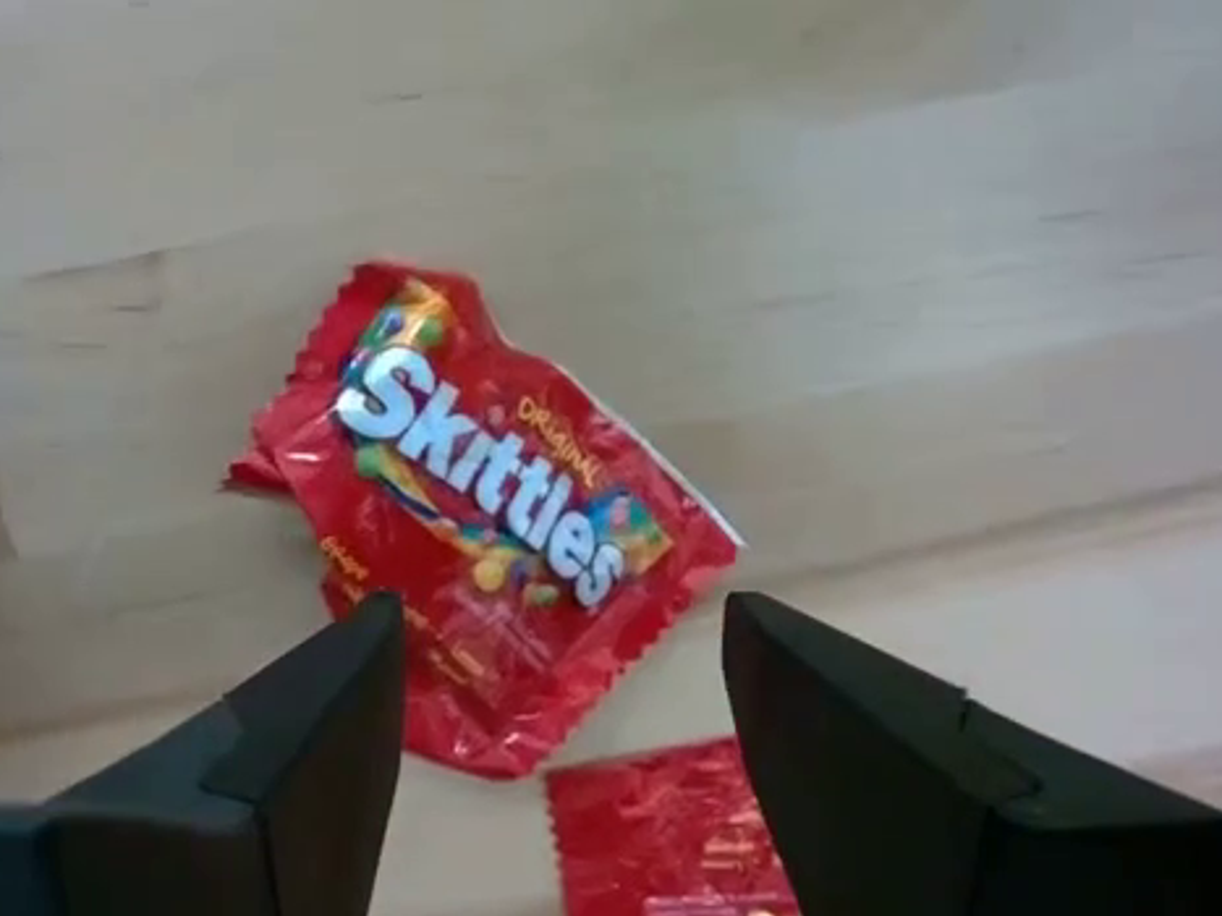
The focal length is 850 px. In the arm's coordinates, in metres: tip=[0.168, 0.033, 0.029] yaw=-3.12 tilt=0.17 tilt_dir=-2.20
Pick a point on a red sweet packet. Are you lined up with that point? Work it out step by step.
Red sweet packet: pixel (493, 501)
Spot straight below the gripper: (539, 566)
Error right in the picture ≈ -0.008 m
Error up in the picture ≈ 0.011 m
Picture right, in the arm's axes = (cos(yaw), sin(yaw)) = (cos(-3.12), sin(-3.12)) = (-1.000, -0.022)
Picture up, in the arm's axes = (-sin(yaw), cos(yaw)) = (0.022, -1.000)
Move = error right × picture right + error up × picture up = -0.008 × (-1.000, -0.022) + 0.011 × (0.022, -1.000) = (0.008, -0.011) m
New position = tip + move = (0.168, 0.033) + (0.008, -0.011) = (0.176, 0.022) m
Distance to move = √(0.008² + (-0.011)²) = 0.014 m
Lined up (within 0.02 m)? 0.014 < 0.02, so yes
